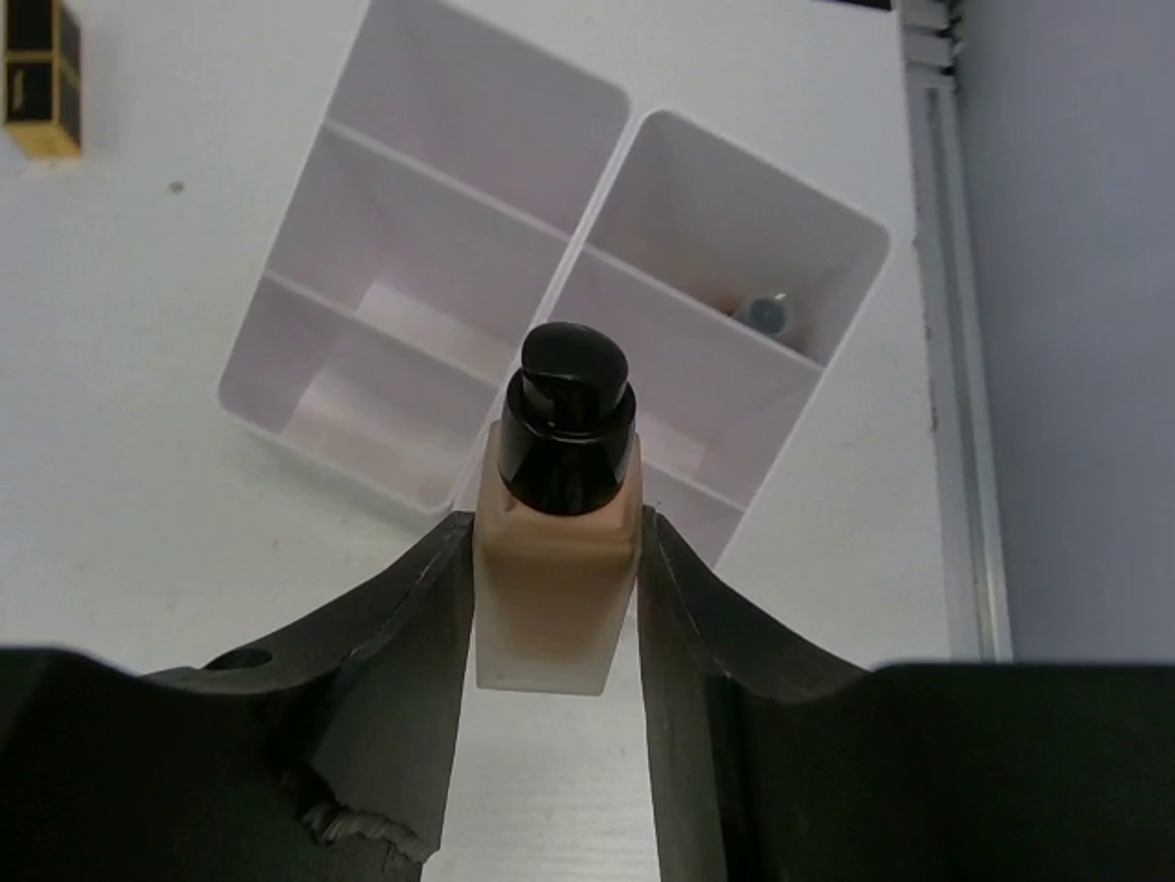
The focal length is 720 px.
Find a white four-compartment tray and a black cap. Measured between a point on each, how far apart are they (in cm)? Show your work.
White four-compartment tray: pixel (443, 239), depth ≈ 27.7 cm
Black cap: pixel (570, 414), depth ≈ 11.5 cm
Offset in the image plane ≈ 9.2 cm
Depth offset = 27.7 - 11.5 = 16.2 cm
Distance = √(offset in the image plane² + depth offset²) = √(9.2² + 16.2²) = 18.6 cm
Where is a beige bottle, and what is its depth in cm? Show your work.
Position in the image: (557, 528)
Edge pixels: (478, 502), (639, 514)
Apparent span = √((639 - 478)² + (514 - 502)²) = 161 px
True span ≈ 3.0 cm
Distance from the camera = focal length · true span / apparent span = 720 · 3.0 / 161 = 13.4 cm
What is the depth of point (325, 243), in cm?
27.4
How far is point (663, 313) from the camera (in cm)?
25.1
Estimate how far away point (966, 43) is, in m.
0.47
